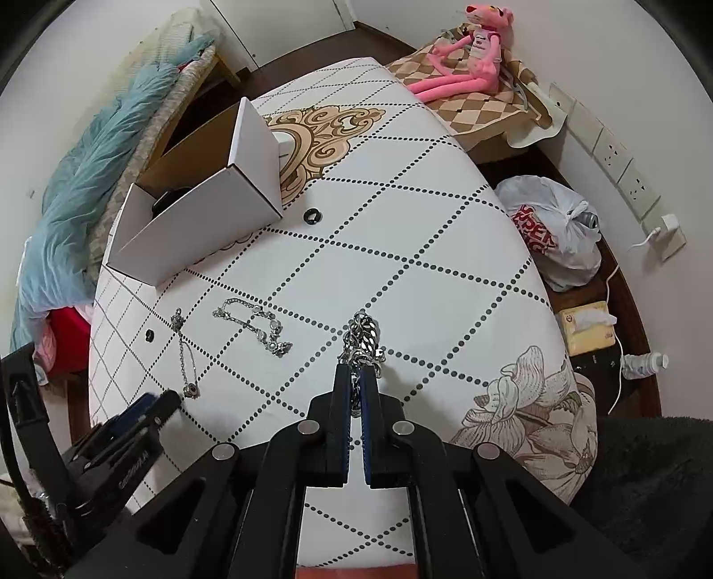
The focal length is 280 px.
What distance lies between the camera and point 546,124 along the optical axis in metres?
0.412

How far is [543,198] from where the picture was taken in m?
0.436

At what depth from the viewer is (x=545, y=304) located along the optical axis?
135 mm

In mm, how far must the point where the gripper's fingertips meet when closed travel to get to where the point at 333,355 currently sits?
39

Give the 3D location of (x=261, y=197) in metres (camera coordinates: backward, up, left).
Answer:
(-0.185, 0.078, 0.069)

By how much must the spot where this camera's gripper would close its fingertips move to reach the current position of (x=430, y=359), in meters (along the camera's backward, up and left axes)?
(-0.018, 0.005, -0.041)

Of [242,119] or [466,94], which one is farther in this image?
[466,94]

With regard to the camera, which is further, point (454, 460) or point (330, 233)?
point (330, 233)

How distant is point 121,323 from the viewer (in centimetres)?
25.8

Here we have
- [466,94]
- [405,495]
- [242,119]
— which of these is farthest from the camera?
[466,94]

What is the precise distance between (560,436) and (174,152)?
0.407 meters

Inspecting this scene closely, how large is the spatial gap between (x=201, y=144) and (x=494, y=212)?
0.933 ft

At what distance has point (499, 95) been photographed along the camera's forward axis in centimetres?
47.7

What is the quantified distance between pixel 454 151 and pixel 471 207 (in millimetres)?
59

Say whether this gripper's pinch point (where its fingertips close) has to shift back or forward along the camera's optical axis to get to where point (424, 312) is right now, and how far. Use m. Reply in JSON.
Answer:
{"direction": "forward", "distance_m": 0.027}

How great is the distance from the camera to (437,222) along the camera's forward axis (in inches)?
6.75

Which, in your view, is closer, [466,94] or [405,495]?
[405,495]

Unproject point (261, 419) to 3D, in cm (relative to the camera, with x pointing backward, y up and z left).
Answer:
(-16.6, -7.9, 6.3)

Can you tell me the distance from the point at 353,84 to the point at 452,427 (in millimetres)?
367

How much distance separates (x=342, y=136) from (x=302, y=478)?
26.6 centimetres

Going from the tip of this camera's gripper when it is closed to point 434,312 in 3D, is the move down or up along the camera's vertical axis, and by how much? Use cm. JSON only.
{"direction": "up", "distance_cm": 3.1}

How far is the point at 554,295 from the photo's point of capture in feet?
1.654

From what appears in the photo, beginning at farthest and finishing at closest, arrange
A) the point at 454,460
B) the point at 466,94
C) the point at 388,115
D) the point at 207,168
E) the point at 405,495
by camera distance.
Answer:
1. the point at 466,94
2. the point at 207,168
3. the point at 388,115
4. the point at 405,495
5. the point at 454,460

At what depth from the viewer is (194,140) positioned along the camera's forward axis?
21.5 centimetres

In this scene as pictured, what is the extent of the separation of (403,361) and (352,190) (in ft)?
0.436

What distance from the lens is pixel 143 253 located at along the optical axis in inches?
7.62

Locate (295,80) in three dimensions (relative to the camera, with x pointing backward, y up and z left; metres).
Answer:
(-0.312, 0.341, 0.091)
